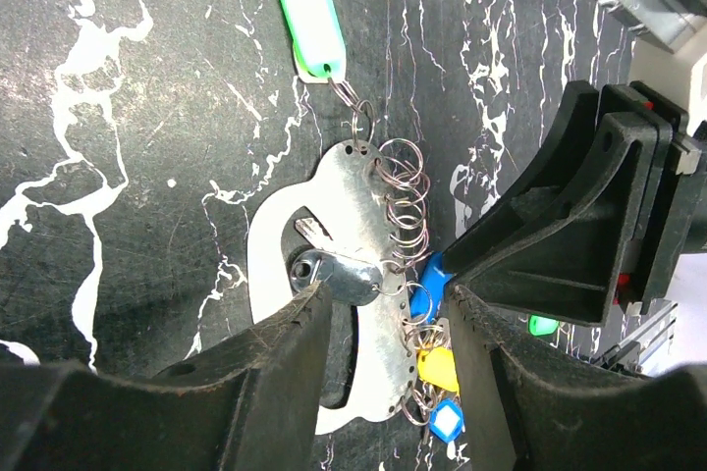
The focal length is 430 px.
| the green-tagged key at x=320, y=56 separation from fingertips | 103 millimetres |
